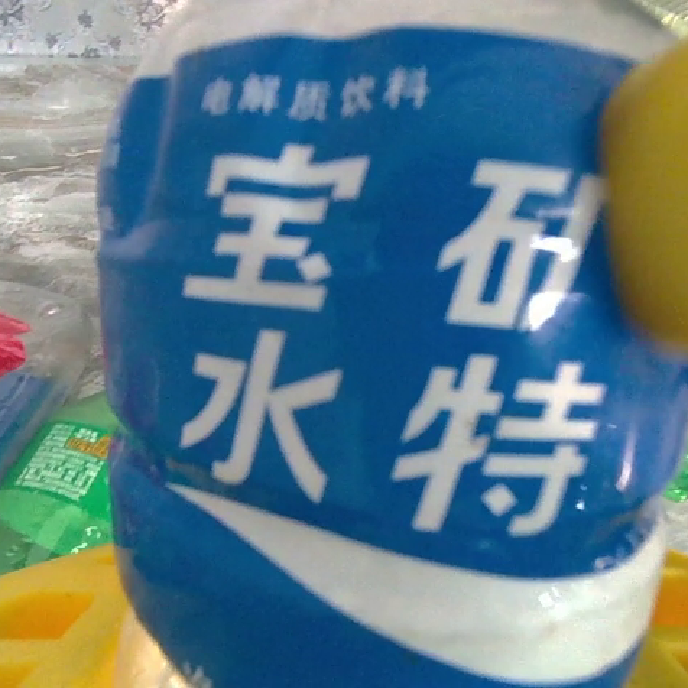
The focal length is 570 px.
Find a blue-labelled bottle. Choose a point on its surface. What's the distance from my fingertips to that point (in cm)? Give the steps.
Where the fingertips would meet: at (346, 555), depth ≈ 9.3 cm
Blue-labelled bottle: at (389, 356), depth ≈ 4.9 cm
Forward = object depth − fingertip depth = 4.9 − 9.3 = -4.4 cm
Right of the fingertips ≈ 0.3 cm
Down from the fingertips ≈ -3.4 cm
Total distance = √(forward² + right² + down²) = √((-4.4)² + 0.3² + (-3.4)²) = 5.6 cm
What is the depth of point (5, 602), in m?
0.07
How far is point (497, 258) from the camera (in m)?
0.05
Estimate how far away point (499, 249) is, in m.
0.05
